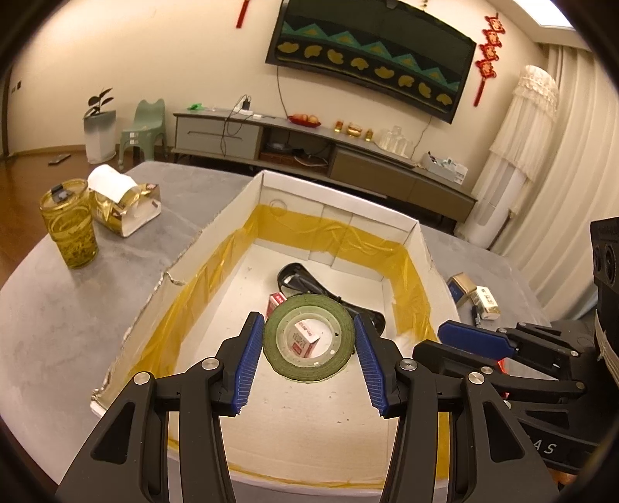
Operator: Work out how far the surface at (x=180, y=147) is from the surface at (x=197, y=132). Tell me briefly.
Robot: Looks like 18.4 cm.
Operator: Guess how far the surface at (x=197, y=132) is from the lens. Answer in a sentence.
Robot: I'd say 128.5 cm.
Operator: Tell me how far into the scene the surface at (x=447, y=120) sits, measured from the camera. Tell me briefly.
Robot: Depth: 133.3 cm.
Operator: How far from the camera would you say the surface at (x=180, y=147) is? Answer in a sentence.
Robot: It's about 135.4 cm away.
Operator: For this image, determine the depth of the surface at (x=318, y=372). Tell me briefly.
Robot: About 10.3 cm.
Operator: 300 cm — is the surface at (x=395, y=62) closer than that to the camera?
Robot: Yes
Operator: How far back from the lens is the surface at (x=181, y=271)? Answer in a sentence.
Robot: It's roughly 14.6 cm from the lens.
